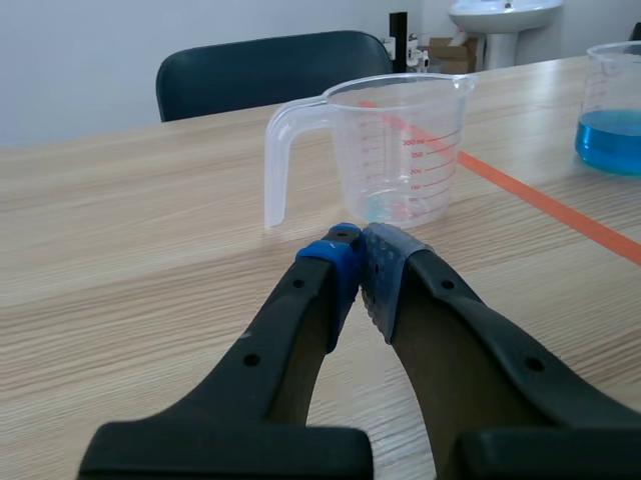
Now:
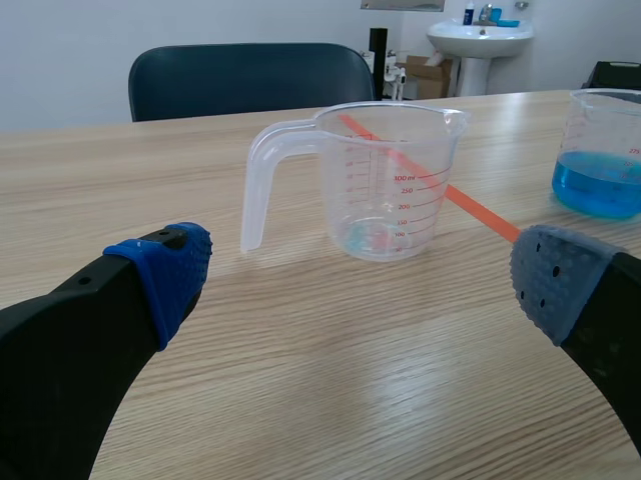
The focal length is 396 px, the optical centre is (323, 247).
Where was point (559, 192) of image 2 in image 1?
[583, 153]
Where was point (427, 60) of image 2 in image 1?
[450, 40]
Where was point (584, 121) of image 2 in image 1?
[603, 76]
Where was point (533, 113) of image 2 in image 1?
[561, 80]
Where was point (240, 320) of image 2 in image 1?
[267, 287]
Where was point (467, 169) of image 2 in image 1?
[487, 139]
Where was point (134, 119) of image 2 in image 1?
[163, 120]
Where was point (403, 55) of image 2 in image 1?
[425, 38]
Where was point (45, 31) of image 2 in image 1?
[80, 49]
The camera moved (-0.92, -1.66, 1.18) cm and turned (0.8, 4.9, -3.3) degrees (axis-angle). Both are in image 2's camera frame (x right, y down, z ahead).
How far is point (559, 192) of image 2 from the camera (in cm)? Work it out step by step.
Match in image 1: (583, 153)
Lens distortion: small
Without the rotation = (583, 153) rotated by (-0.8, -4.9, 3.3) degrees = (541, 177)
Shift in x = 541 − 559 = -18 px
Pixels from centre = 541 − 323 = 218 px
Depth = (focal length × move right − pixels from centre × move ahead) ÷ shift = (396 × (-0.92) − 218 × 1.18) ÷ (-18) = (-364.32 − 257.24) ÷ (-18) = -621.56 ÷ (-18) = 34.5 cm
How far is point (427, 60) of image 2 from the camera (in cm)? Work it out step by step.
Match in image 1: (450, 40)
Lens distortion: small
Without the rotation = (450, 40) rotated by (-0.8, -4.9, 3.3) degrees = (424, 58)
Shift in x = 424 − 427 = -3 px, too small to triangulate
Depth ≈ 218.5 cm
